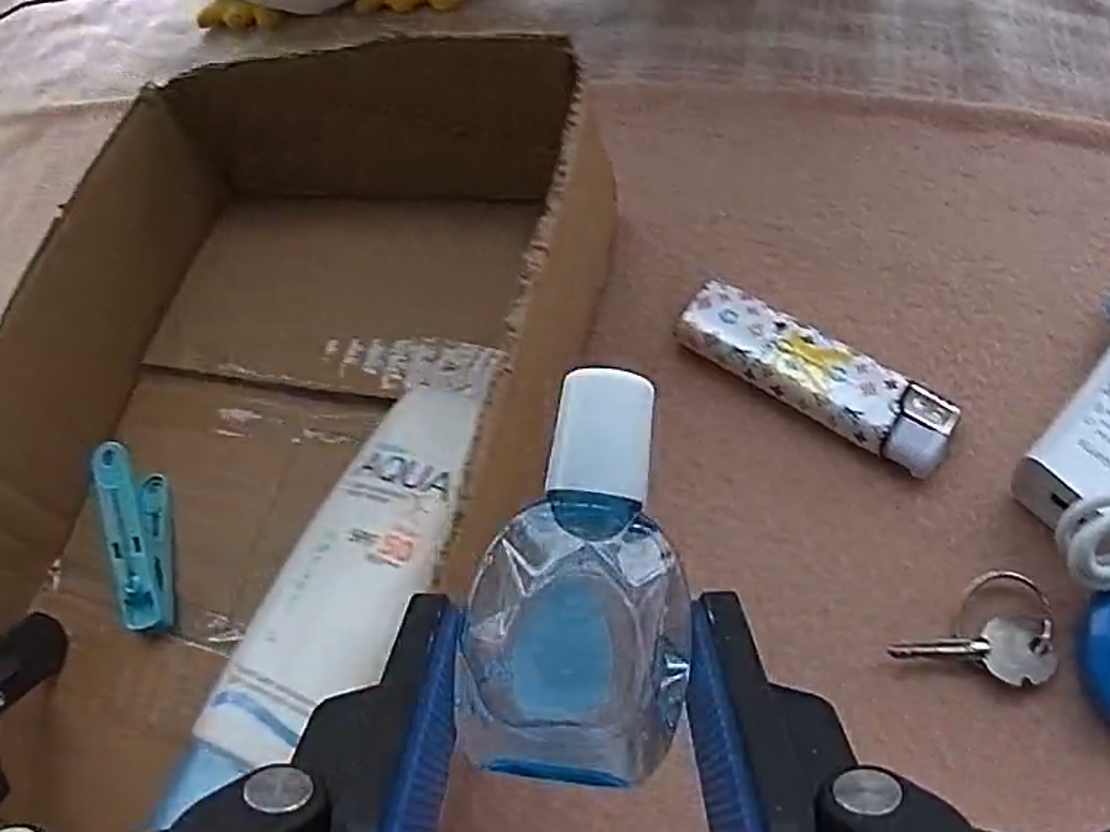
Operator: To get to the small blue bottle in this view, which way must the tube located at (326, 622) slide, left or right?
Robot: Right.
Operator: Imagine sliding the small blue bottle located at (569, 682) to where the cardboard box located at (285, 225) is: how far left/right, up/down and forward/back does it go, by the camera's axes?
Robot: Left: 4.1 inches, up: 3.7 inches, forward: 8.1 inches.
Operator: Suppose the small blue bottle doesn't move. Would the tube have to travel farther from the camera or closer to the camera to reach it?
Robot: Closer.
